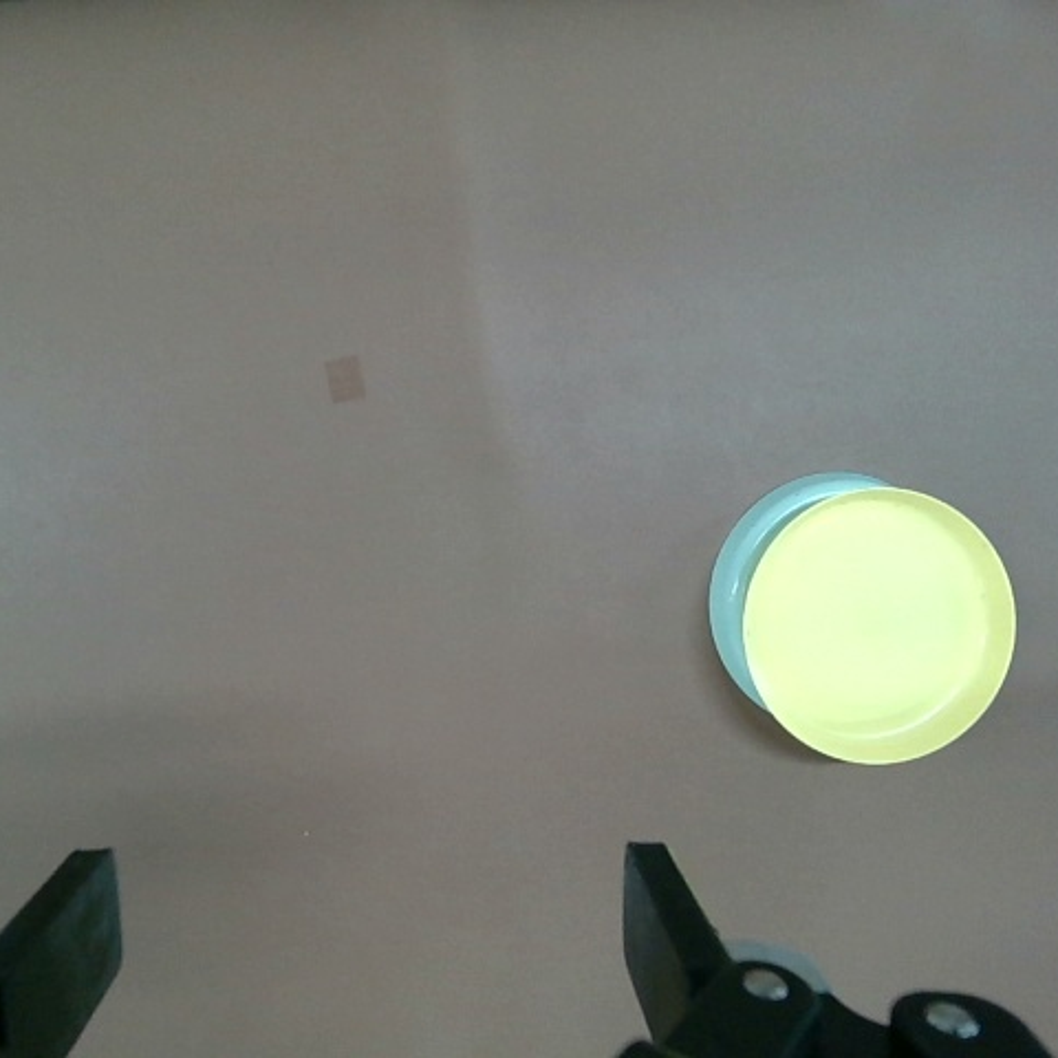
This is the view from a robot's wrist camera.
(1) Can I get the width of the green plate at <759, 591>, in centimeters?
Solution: approx. 17.4 cm
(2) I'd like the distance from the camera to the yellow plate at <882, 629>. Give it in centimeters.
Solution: approx. 56.5 cm
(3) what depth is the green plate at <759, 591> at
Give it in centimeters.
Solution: approx. 55.4 cm
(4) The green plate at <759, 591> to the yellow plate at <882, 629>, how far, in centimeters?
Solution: approx. 9.1 cm
